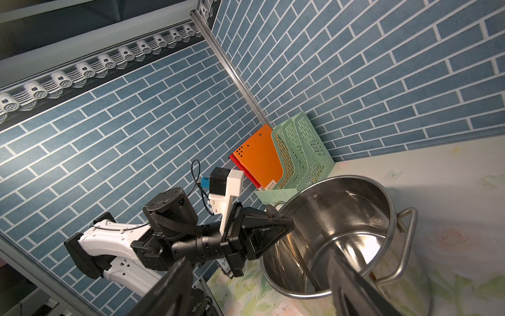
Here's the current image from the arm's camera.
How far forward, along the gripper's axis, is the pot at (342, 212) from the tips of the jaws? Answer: Approximately 29 cm.
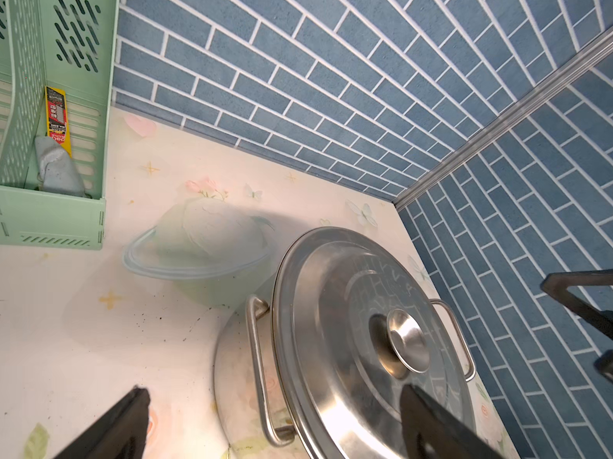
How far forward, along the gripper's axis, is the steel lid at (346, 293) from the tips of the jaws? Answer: Approximately 13 cm.
